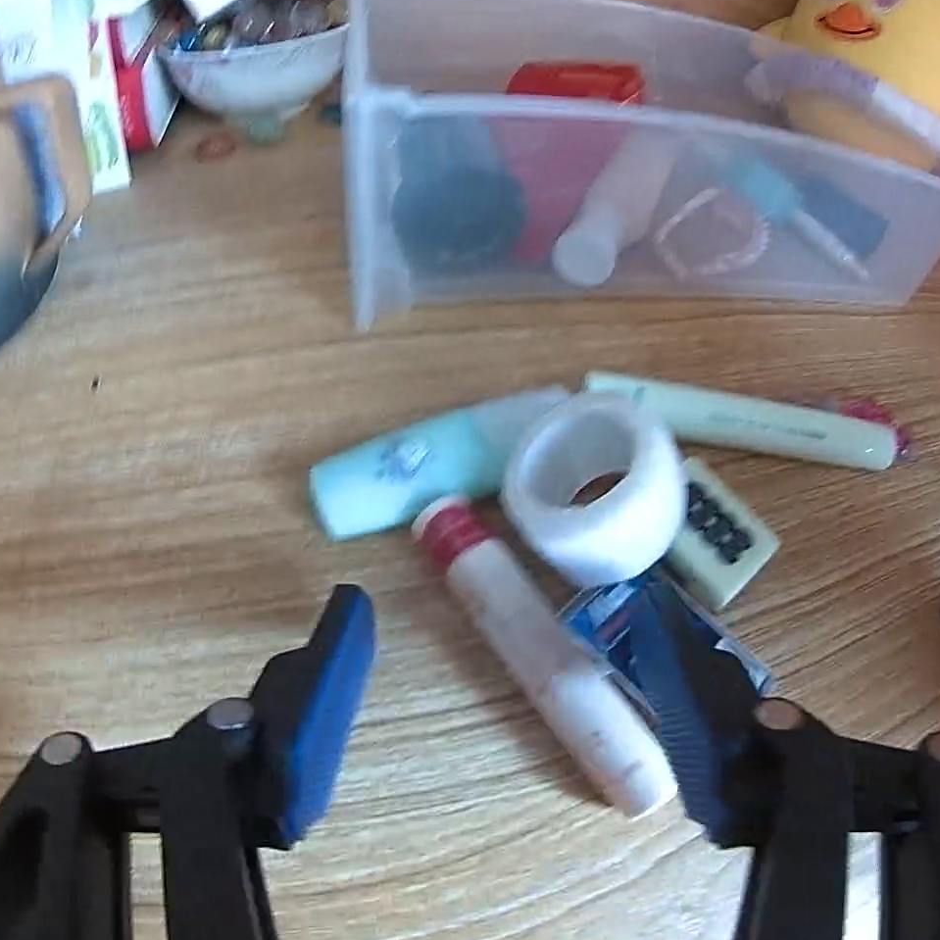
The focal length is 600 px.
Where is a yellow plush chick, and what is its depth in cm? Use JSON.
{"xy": [905, 18], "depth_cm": 22.7}
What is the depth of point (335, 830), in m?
0.104
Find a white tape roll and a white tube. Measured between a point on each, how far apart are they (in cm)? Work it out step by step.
White tape roll: pixel (605, 540), depth ≈ 12.0 cm
White tube: pixel (545, 660), depth ≈ 12.0 cm
Offset across the image ≈ 2.8 cm
Depth offset = 12.0 - 12.0 = 0.0 cm
Straight-line distance = √(offset across the image² + depth offset²) = √(2.8² + 0.0²) = 2.8 cm
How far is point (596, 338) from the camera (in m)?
0.198
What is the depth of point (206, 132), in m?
0.256
